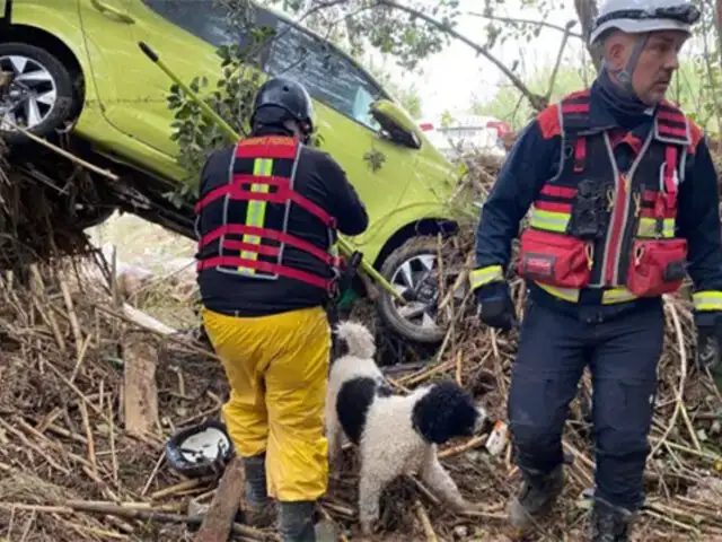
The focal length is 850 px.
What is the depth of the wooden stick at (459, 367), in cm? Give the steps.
Edges: (459, 349), (458, 384)
Actual size ≈ 22.0 cm
Apparent size = √((459 − 458)² + (384 − 349)²) = 35 px
Depth = focal length × actual size / apparent size = 850 × 22.0 / 35 = 534.3 cm
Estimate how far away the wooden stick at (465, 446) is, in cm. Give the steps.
Edges: (438, 456), (486, 438)
Actual size ≈ 28.4 cm
Apparent size = √((486 − 438)² + (456 − 438)²) = 51 px
Depth = focal length × actual size / apparent size = 850 × 28.4 / 51 = 473.3 cm
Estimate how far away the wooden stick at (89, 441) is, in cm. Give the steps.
Edges: (82, 400), (94, 471)
Actual size ≈ 39.5 cm
Apparent size = √((94 − 82)² + (471 − 400)²) = 72 px
Depth = focal length × actual size / apparent size = 850 × 39.5 / 72 = 466.3 cm
